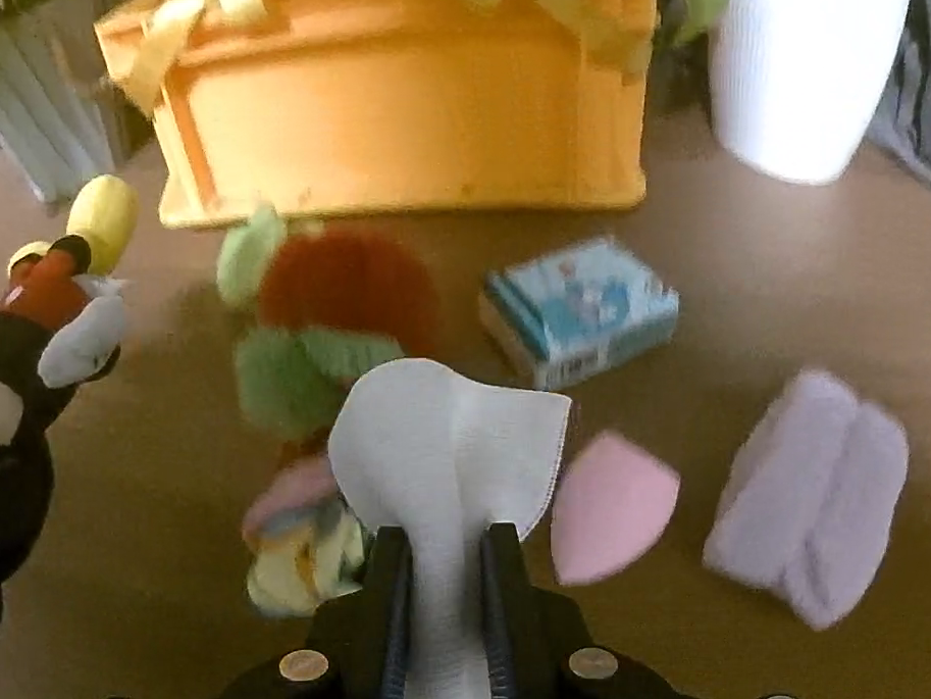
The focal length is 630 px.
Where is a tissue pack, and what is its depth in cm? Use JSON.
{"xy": [583, 308], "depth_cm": 24.9}
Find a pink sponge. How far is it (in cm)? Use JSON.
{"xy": [614, 507], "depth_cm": 19.0}
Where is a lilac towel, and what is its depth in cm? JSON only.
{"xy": [808, 492], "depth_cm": 17.6}
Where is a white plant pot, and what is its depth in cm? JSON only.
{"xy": [803, 63], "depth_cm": 29.4}
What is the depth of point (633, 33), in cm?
25.0
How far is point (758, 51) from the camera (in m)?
0.307
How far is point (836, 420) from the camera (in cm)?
18.8
